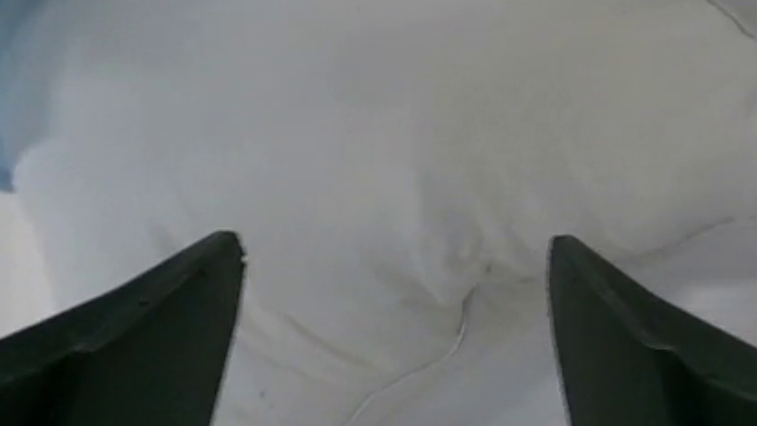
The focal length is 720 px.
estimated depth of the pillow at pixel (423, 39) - 22.2 cm
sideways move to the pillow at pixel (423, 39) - 0.6 cm to the right
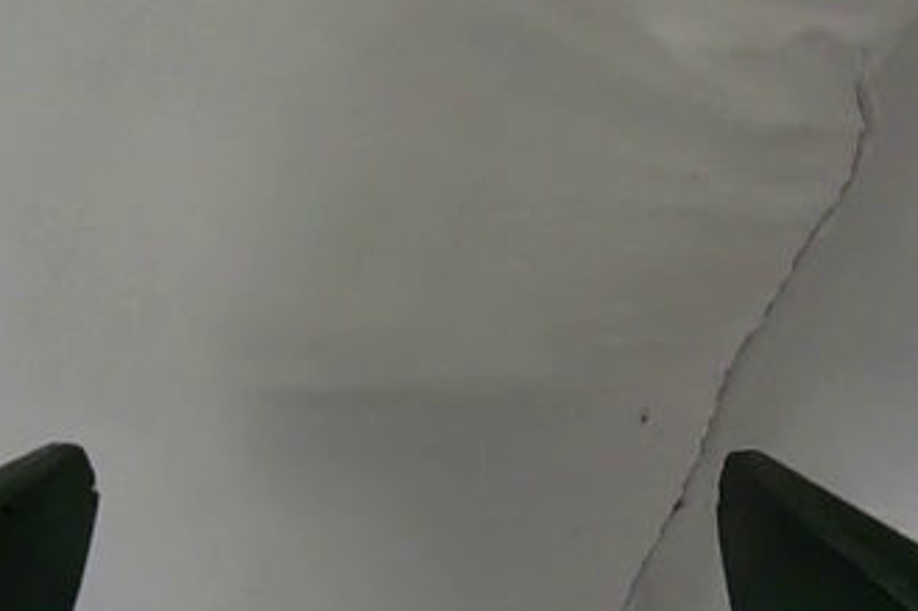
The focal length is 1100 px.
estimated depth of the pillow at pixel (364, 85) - 20.9 cm
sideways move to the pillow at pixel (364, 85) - 1.0 cm to the left
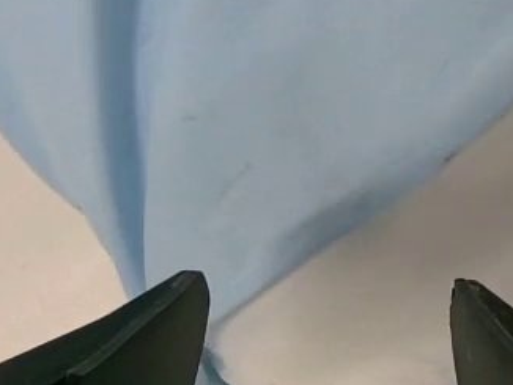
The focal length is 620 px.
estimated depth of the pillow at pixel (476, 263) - 21.7 cm
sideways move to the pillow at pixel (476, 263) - 5.0 cm to the right
